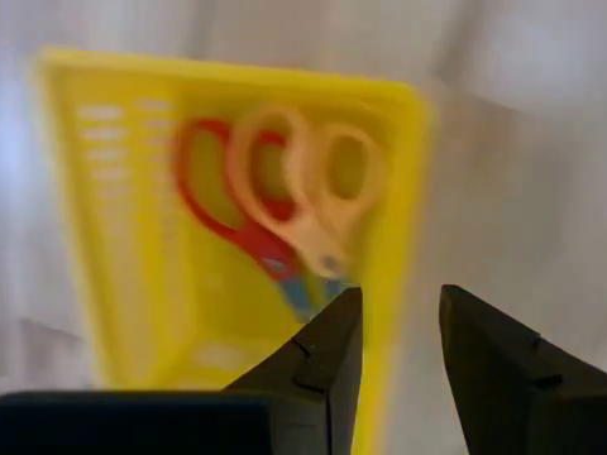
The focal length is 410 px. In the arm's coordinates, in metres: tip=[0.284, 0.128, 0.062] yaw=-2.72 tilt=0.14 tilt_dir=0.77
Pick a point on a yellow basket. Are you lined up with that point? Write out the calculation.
Yellow basket: at (190, 316)
Going straight down, the gripper lands at: (410, 208)
Gap right in the picture ≈ -0.109 m
Gap up in the picture ≈ -0.060 m
Picture right, in the arm's axes = (cos(yaw), sin(yaw)) = (cos(-2.72), sin(-2.72)) = (-0.912, -0.409)
Picture up, in the arm's axes = (-sin(yaw), cos(yaw)) = (0.409, -0.912)
Move = gap right × picture right + gap up × picture up = -0.109 × (-0.912, -0.409) + (-0.060) × (0.409, -0.912) = (0.075, 0.099) m
Goal = tip + move = (0.284, 0.128) + (0.075, 0.099) = (0.359, 0.227) m
Length of the move = √(0.075² + 0.099²) = 0.124 m
Lined up (within 0.02 m)? 0.124 ≥ 0.02, so no
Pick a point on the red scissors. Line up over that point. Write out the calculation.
Red scissors: at (252, 238)
Going straight down, the gripper lands at: (410, 208)
Gap right in the picture ≈ -0.069 m
Gap up in the picture ≈ -0.013 m
Picture right, in the arm's axes = (cos(yaw), sin(yaw)) = (cos(-2.72), sin(-2.72)) = (-0.912, -0.409)
Picture up, in the arm's axes = (-sin(yaw), cos(yaw)) = (0.409, -0.912)
Move = gap right × picture right + gap up × picture up = -0.069 × (-0.912, -0.409) + (-0.013) × (0.409, -0.912) = (0.058, 0.040) m
Goal = tip + move = (0.284, 0.128) + (0.058, 0.040) = (0.342, 0.168) m
Length of the move = √(0.058² + 0.040²) = 0.070 m
Lined up before the move (within 0.02 m)? 0.070 ≥ 0.02, so no
